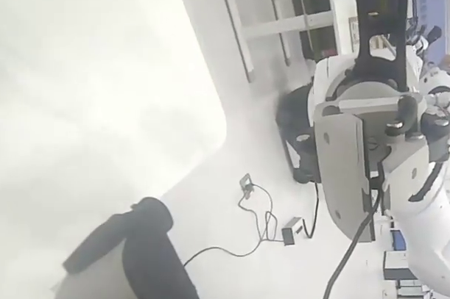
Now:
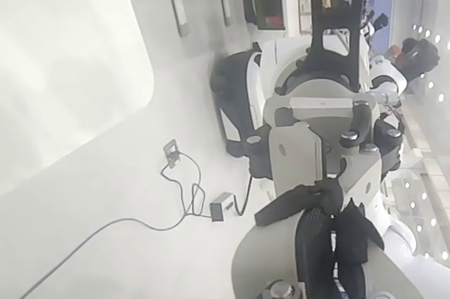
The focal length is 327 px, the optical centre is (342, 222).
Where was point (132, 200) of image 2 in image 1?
[215, 230]
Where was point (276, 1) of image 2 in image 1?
[330, 35]
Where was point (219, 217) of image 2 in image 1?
[290, 241]
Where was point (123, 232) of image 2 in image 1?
[209, 259]
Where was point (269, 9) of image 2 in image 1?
[324, 44]
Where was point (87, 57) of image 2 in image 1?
[170, 109]
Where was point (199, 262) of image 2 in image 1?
[275, 284]
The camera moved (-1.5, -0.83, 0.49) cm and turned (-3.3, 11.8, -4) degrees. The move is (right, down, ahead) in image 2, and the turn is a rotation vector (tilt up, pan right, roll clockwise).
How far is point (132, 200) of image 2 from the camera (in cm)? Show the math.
Same point in image 1: (215, 230)
Lens distortion: small
With the camera's turn undone = (215, 230) rotated by (3.3, -11.8, 4) degrees = (130, 199)
Disparity in x = 130 - 132 = -2 px, too small to triangulate
Depth by eye ≈ 146.3 cm
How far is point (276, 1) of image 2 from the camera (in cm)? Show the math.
Same point in image 1: (330, 35)
Lens distortion: small
With the camera's turn undone = (330, 35) rotated by (3.3, -11.8, 4) degrees = (274, 1)
Disparity in x = 274 - 276 = -2 px, too small to triangulate
Depth by eye ≈ 255.9 cm
